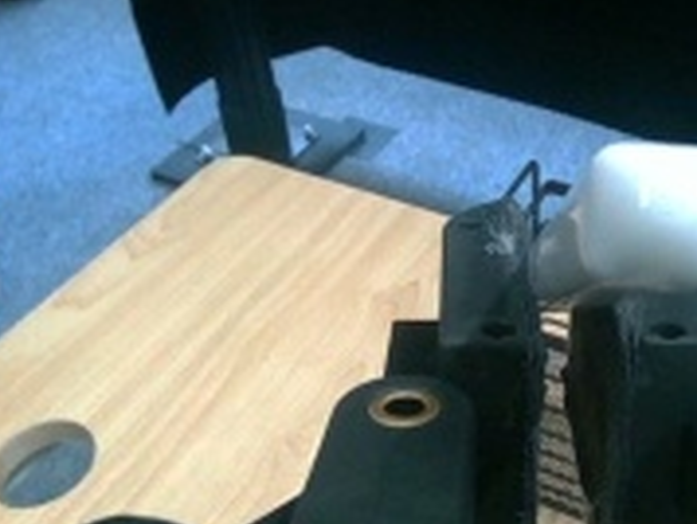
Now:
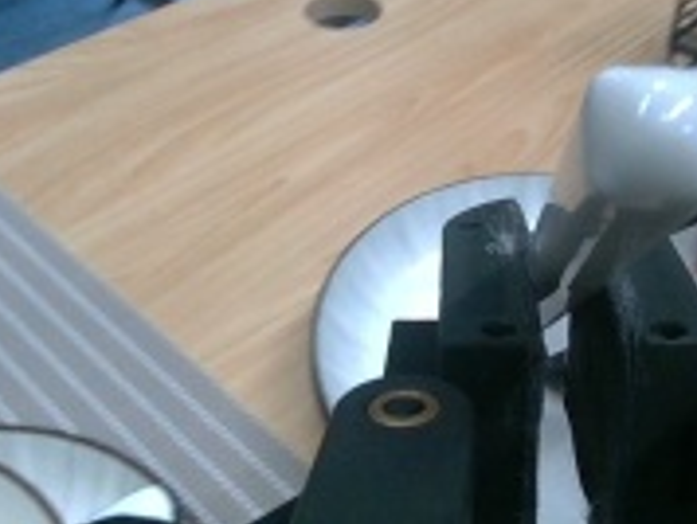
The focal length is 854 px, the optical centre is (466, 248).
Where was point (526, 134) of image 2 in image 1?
out of view
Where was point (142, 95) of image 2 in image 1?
out of view
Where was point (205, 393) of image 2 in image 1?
out of view
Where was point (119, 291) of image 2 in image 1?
out of view
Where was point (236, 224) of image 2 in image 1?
out of view
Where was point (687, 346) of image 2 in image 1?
on the gripper
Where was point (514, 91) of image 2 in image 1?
out of view
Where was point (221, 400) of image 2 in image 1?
out of view
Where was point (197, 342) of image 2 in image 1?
out of view
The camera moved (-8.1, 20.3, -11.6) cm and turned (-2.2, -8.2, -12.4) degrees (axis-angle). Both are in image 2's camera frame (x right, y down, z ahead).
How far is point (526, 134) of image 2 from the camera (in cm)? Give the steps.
In image 1: out of view, so can't triangulate
Depth by eye ≈ 46.5 cm
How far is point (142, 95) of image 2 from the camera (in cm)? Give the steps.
In image 1: out of view, so can't triangulate
Depth by eye ≈ 47.5 cm
